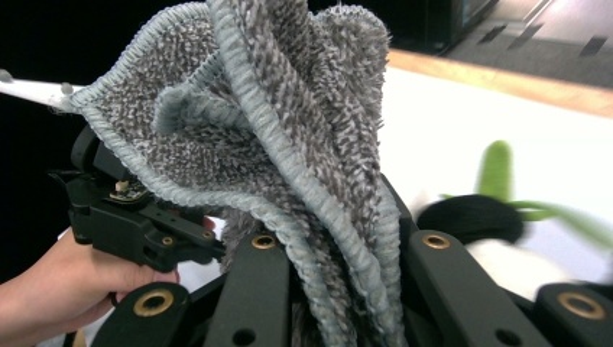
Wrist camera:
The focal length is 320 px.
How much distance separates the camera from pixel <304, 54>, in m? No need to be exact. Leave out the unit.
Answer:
0.08
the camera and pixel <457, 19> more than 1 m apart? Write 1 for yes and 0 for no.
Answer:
1
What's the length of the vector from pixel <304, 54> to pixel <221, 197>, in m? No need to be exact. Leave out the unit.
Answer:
0.04
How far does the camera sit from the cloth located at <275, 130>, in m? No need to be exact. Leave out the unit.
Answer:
0.07
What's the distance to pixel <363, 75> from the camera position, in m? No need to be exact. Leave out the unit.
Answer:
0.09
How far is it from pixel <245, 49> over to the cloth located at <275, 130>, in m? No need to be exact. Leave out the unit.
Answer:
0.02
